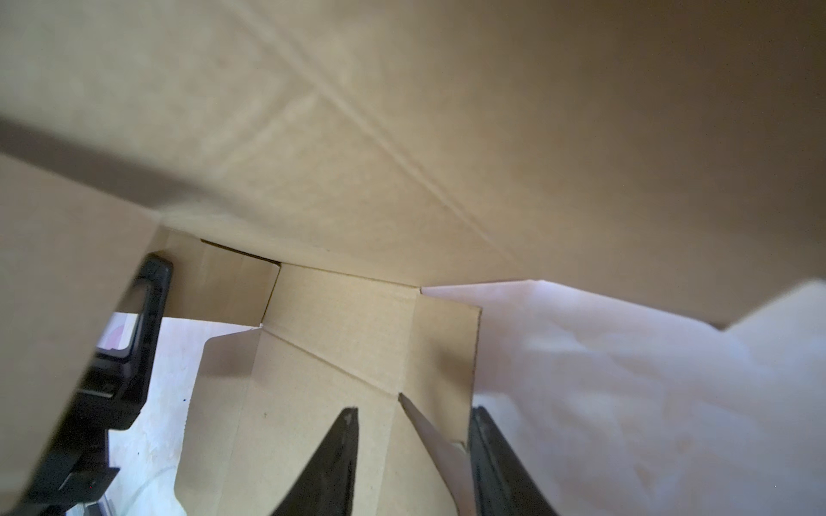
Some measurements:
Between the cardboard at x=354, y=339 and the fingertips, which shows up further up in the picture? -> The cardboard at x=354, y=339.
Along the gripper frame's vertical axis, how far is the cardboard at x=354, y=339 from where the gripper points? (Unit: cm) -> Down: 2.6 centimetres.
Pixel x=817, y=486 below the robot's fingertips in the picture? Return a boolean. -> True.
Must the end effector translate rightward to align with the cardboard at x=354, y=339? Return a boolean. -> False
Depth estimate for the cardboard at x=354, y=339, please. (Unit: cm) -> 16.6 centimetres.
